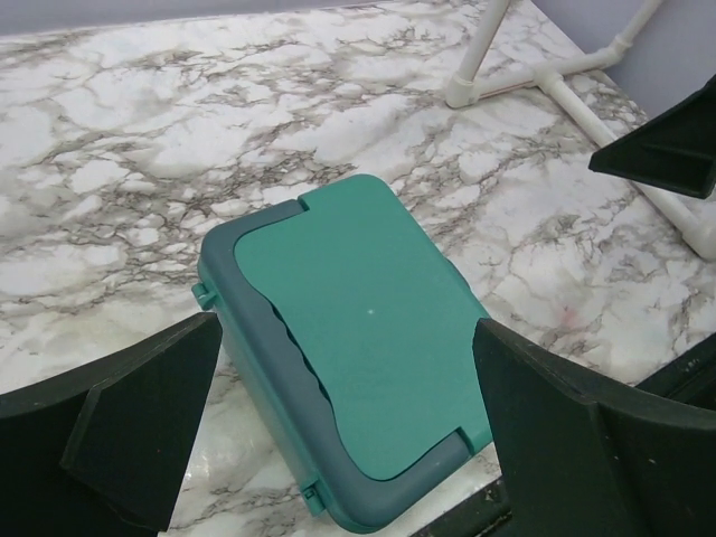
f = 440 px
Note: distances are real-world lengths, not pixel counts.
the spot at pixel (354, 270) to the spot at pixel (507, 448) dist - 19 cm.
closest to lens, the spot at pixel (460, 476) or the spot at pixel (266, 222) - The spot at pixel (266, 222).
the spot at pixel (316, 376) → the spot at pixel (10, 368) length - 29 cm.
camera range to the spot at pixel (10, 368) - 36 cm.
